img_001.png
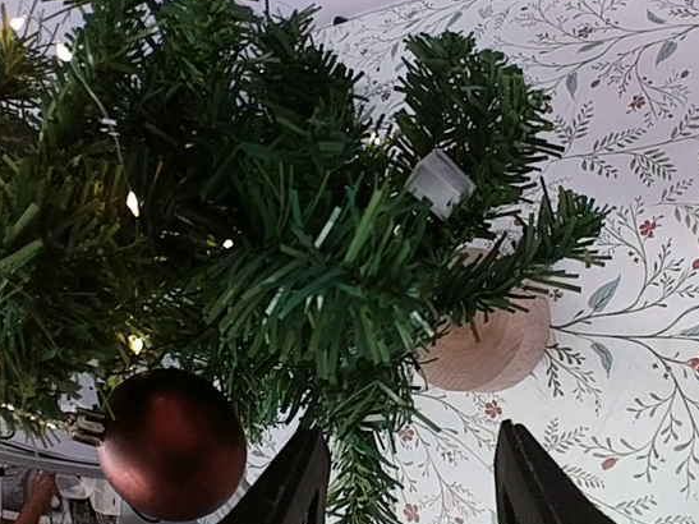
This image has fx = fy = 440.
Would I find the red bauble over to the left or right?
left

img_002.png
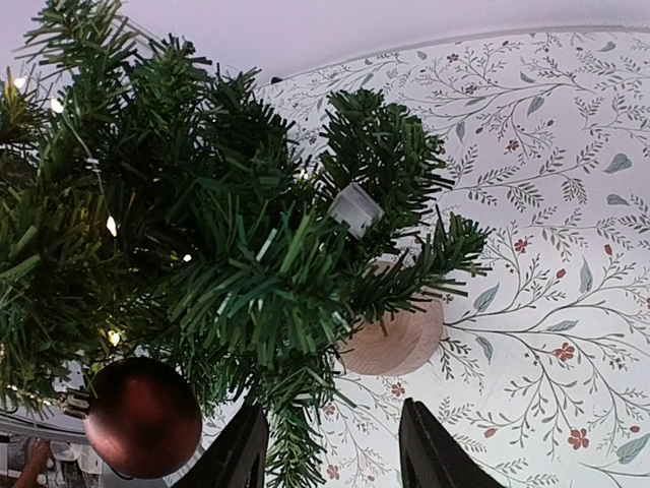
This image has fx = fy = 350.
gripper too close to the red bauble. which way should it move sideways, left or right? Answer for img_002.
right

